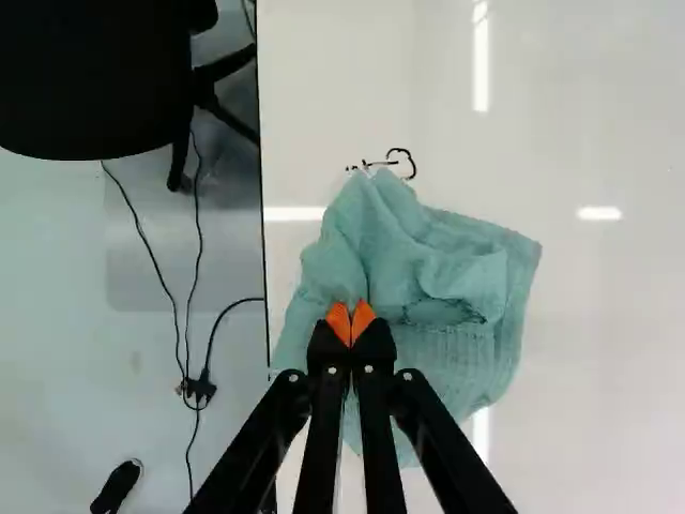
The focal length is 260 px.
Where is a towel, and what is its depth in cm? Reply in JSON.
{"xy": [428, 268], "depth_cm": 19.9}
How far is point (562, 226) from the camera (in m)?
0.218
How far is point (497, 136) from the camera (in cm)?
21.5
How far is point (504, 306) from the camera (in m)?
0.209
